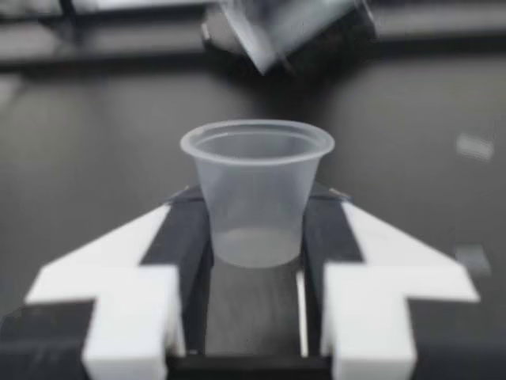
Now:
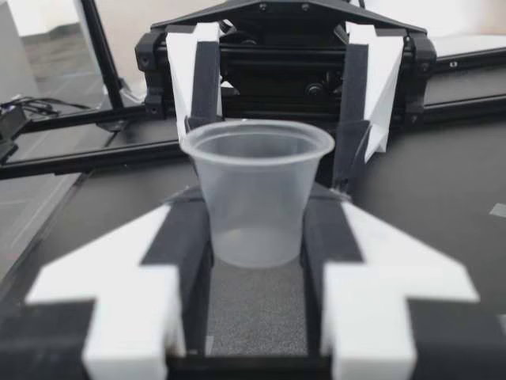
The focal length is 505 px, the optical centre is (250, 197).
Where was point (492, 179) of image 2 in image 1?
[460, 114]
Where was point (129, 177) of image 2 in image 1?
[78, 88]
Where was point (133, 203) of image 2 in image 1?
[80, 115]
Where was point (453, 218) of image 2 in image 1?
[417, 149]
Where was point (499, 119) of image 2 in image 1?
[471, 57]
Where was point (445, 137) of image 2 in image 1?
[415, 70]
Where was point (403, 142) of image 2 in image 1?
[372, 72]
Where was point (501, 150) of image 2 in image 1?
[471, 86]
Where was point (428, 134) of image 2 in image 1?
[398, 66]
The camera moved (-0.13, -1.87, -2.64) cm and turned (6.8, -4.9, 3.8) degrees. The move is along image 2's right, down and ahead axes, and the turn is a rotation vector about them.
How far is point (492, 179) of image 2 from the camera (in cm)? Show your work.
Match in image 1: (460, 114)
Lens distortion: small
Without the rotation = (460, 114) rotated by (-6.8, 4.9, -3.8) degrees = (505, 157)
Disparity in y = 157 - 179 = -22 px
Pixels from centre = 157 - 197 = -40 px
Depth = (focal length * move down - pixels from centre * move ahead) / disparity = (505 * (-1.87) - (-40) * (-2.64)) / (-22) = (-944.35 - 105.6) / (-22) = -1049.95 / (-22) = 47.7 cm
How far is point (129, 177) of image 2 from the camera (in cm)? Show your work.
Match in image 1: (78, 88)
Lens distortion: small
Without the rotation = (78, 88) rotated by (-6.8, 4.9, -3.8) degrees = (123, 161)
Disparity in y = 161 - 177 = -16 px
Pixels from centre = 161 - 197 = -36 px
Depth = (focal length * move down - pixels from centre * move ahead) / disparity = (505 * (-1.87) - (-36) * (-2.64)) / (-16) = (-944.35 - 95.04) / (-16) = -1039.39 / (-16) = 65.0 cm
